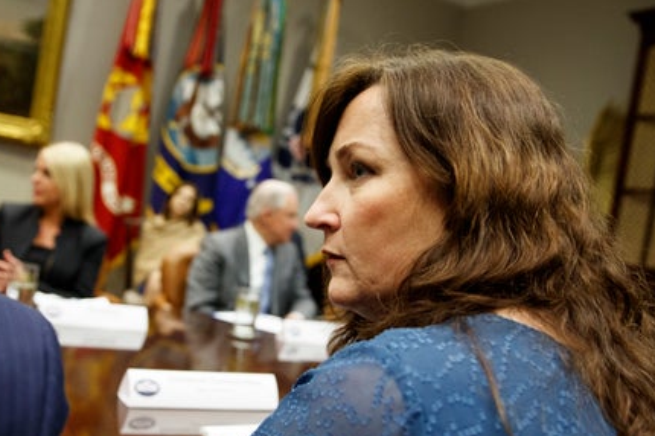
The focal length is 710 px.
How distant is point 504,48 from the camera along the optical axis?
7.22m

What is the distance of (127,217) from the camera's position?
535cm

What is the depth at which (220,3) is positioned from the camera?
18.2 feet

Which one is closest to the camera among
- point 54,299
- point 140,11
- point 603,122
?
point 54,299

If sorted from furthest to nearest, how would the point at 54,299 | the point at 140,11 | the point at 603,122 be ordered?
the point at 603,122, the point at 140,11, the point at 54,299

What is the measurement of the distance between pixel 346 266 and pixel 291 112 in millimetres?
5300

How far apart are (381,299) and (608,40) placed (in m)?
6.06

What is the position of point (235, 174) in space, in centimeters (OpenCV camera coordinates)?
(-74, -35, 570)

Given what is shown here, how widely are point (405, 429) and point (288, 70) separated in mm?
6078

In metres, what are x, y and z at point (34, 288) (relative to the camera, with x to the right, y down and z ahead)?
(-0.93, 0.22, 2.17)

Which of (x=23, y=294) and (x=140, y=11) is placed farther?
(x=140, y=11)

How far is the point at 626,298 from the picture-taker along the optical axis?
0.92 m

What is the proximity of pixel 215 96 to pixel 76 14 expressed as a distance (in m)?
1.22

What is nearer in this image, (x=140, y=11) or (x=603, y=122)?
(x=140, y=11)

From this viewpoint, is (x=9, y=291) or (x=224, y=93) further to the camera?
(x=224, y=93)

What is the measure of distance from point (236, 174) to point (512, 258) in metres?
4.97

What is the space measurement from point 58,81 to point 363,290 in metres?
4.99

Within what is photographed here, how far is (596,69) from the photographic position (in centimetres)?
642

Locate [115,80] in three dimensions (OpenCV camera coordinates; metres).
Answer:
(-1.58, -1.03, 5.25)

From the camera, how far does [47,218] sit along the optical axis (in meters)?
3.29

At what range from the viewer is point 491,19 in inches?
290

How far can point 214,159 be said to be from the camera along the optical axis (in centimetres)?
563

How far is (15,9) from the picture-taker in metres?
5.12
